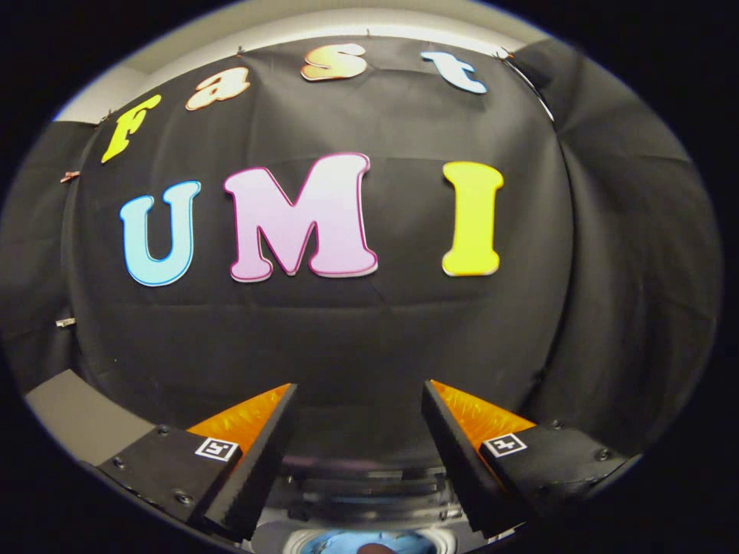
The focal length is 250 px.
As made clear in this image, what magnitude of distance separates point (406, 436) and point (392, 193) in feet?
2.712

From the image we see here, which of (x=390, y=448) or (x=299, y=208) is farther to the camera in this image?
(x=390, y=448)

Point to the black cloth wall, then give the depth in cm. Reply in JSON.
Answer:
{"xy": [340, 331], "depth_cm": 60.6}

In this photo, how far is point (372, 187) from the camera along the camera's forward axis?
0.554 meters

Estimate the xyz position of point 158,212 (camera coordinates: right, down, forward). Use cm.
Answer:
(-61.6, -22.7, 52.3)

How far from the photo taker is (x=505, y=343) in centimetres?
64.0

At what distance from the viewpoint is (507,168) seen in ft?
1.835

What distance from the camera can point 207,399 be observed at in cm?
60.9

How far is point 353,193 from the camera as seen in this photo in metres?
0.553

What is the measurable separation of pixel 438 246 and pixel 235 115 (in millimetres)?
711

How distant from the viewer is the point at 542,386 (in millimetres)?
657

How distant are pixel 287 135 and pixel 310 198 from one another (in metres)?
0.220

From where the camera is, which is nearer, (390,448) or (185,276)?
(185,276)

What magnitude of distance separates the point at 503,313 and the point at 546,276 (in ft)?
0.630

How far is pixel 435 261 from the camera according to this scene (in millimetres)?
591

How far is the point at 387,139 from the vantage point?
1.761 ft

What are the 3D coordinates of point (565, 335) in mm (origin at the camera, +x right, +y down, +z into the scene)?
(641, 209, 616)

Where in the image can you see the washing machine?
(363,492)
